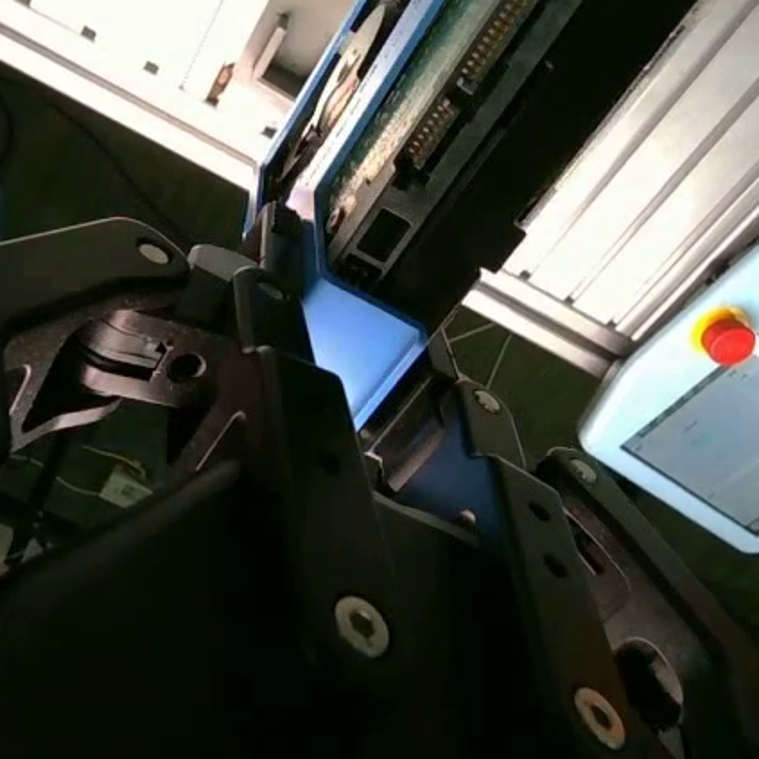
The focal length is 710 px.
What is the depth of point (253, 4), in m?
0.40
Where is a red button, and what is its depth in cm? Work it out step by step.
Pixel: (731, 341)
Edge pixels: (711, 358), (746, 324)
Span in the image = √((746 - 711)² + (358 - 324)²) = 49 px
True span ≈ 2.9 cm
Depth = focal length × true span / span in the image = 710 × 2.9 / 49 = 42.0 cm
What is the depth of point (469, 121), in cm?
11.8
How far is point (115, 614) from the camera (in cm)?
6.3
